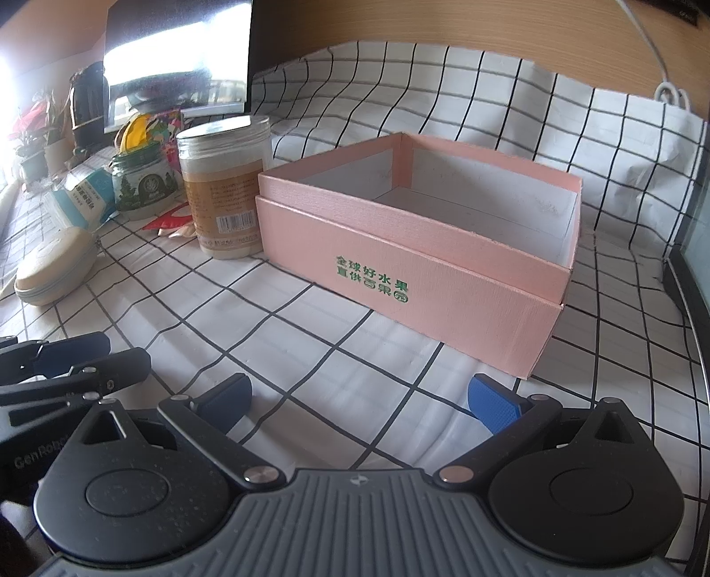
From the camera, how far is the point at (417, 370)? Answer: 0.161 m
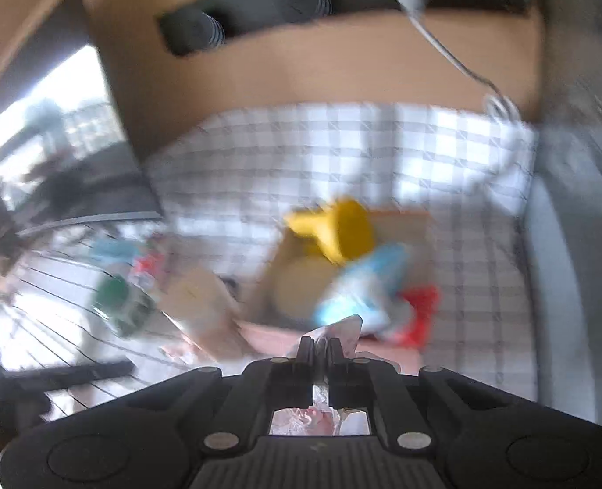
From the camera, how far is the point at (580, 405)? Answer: 0.166 m
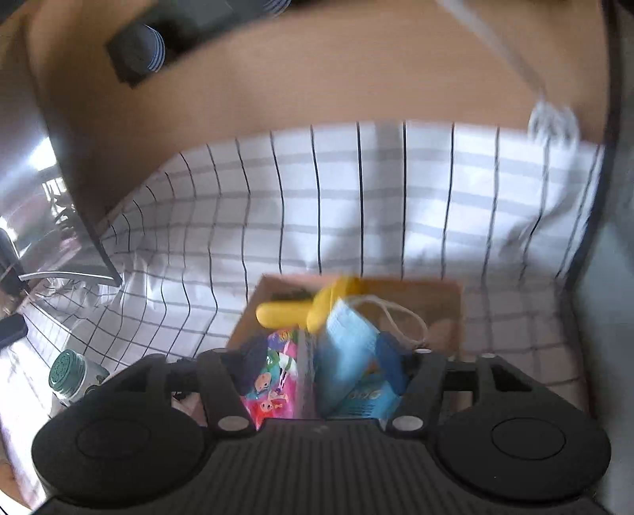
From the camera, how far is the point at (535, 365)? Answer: 0.210 m
